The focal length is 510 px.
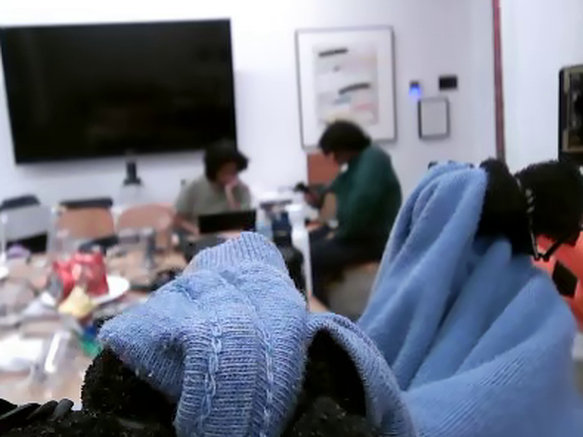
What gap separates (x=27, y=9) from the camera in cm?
345.9

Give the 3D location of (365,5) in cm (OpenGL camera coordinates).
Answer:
(58.2, 168.4, -397.5)

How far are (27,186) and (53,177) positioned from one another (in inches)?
8.09

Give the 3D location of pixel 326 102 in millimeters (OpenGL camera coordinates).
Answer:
(276, 909, -3979)

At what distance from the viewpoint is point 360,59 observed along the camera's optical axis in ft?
13.065

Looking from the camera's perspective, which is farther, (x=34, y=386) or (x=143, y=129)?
(x=143, y=129)

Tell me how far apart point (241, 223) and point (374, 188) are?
0.602 meters

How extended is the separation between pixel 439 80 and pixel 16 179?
339.5 cm

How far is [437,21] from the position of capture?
4.114m

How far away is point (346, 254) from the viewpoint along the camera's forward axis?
6.777 ft

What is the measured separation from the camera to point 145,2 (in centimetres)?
362.7

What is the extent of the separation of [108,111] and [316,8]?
179.2 centimetres

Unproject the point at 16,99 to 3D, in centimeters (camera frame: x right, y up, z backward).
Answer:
(-197.6, 85.1, -347.2)

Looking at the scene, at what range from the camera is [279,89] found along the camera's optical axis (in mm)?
3944

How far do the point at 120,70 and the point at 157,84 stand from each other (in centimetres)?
28.6

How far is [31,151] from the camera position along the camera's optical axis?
3575 mm

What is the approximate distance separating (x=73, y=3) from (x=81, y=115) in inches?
32.74

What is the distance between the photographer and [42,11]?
3.482 m

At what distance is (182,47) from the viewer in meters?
3.655
